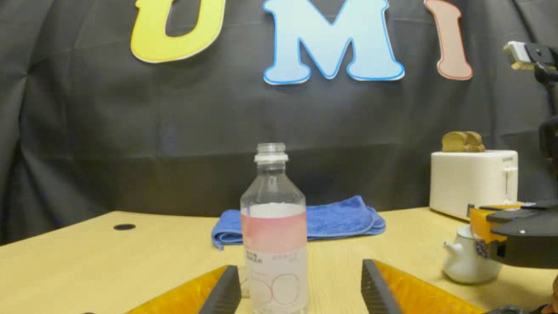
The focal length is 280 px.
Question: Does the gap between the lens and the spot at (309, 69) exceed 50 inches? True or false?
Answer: false

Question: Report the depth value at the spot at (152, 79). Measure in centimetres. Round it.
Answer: It's roughly 71 centimetres from the lens.

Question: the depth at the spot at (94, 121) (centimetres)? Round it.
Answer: Looks like 72 centimetres.

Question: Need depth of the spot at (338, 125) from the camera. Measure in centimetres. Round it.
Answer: Somewhere near 67 centimetres.

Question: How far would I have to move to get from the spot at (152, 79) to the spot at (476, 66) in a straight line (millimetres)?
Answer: I get 1007 millimetres.

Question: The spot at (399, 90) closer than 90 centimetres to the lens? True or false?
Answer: true

